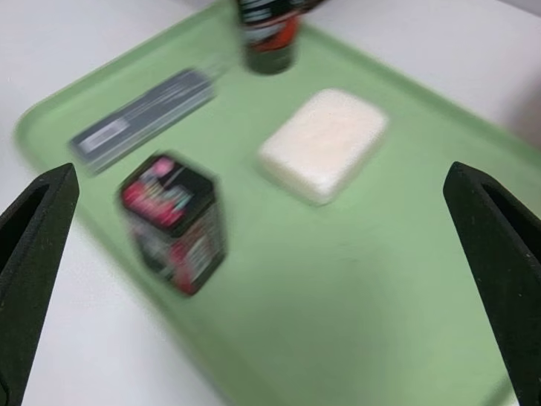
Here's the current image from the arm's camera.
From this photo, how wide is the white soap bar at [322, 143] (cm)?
6.2
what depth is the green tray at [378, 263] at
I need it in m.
0.310
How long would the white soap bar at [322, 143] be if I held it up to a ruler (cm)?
8.9
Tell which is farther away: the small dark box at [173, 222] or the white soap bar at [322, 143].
white soap bar
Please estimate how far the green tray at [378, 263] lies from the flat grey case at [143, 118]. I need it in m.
0.205
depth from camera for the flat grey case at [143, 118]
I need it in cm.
38.1
